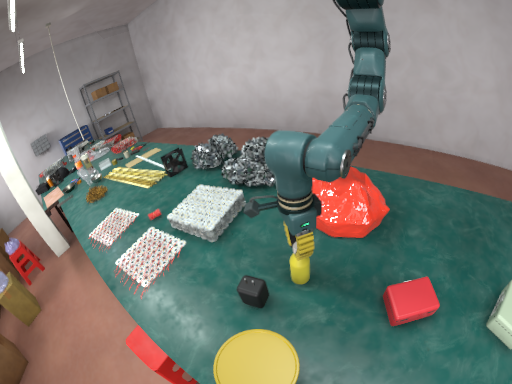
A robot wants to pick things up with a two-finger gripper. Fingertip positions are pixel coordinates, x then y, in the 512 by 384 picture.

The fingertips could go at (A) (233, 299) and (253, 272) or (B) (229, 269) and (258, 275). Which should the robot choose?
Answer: A

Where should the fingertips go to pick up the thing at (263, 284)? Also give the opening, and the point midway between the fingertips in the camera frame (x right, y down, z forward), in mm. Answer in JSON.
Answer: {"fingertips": [[239, 279], [269, 288]], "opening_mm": 79, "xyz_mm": [-5, 213, 494]}

